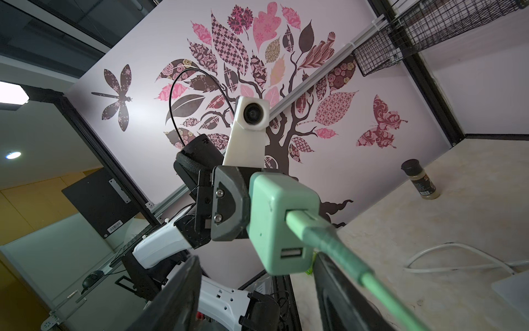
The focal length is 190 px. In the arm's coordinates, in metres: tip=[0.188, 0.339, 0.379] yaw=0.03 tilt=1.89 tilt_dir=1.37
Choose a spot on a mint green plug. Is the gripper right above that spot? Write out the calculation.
Mint green plug: at (278, 194)
Spot straight below the gripper: (259, 264)
Offset right in the image ≈ 0.028 m
Offset up in the image ≈ -0.005 m (as if seen from straight overhead; perspective puts the point's pixel above the landing spot)
Image right, in the arm's axes = (cos(yaw), sin(yaw)) = (cos(0.03), sin(0.03)) = (1.000, 0.030)
Image up, in the arm's axes = (-sin(yaw), cos(yaw)) = (-0.030, 1.000)
Move = offset right × image right + offset up × image up = 0.028 × (1.000, 0.030) + (-0.005) × (-0.030, 1.000) = (0.028, -0.004) m
Target = tip + move = (0.188, 0.339) + (0.028, -0.004) = (0.216, 0.335) m
Length of the move = √(0.028² + (-0.004)²) = 0.028 m
Lined up (within 0.02 m)? 0.028 ≥ 0.02, so no
